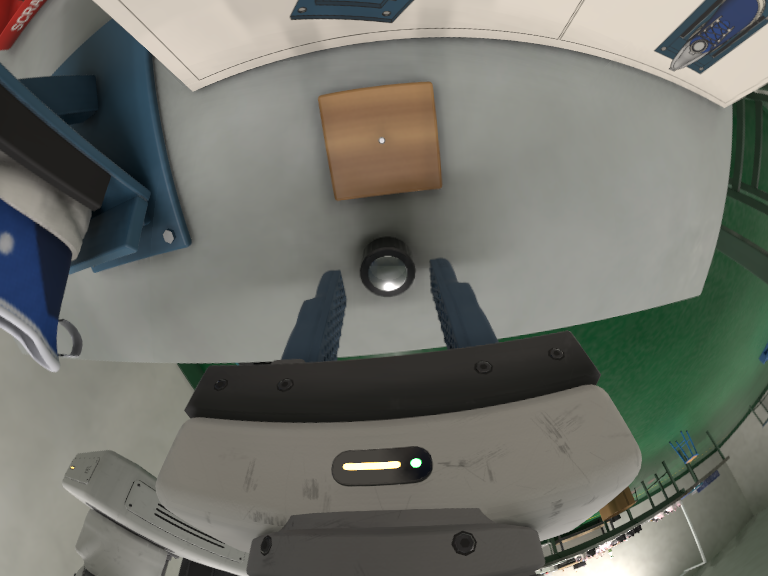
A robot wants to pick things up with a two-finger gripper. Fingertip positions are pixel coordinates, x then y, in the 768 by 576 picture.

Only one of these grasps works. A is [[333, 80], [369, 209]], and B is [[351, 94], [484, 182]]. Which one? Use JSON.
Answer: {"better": "A", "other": "finger_hits_object"}

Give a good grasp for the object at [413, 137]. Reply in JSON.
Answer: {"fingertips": [[307, 152], [457, 133]]}

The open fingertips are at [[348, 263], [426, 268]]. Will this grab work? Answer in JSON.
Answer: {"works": true}

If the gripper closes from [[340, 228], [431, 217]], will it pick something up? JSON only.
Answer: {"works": false, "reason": "slips"}

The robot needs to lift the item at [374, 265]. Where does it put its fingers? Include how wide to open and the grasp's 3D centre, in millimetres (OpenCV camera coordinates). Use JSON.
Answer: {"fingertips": [[344, 265], [431, 261]], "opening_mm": 53, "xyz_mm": [2, -15, 180]}

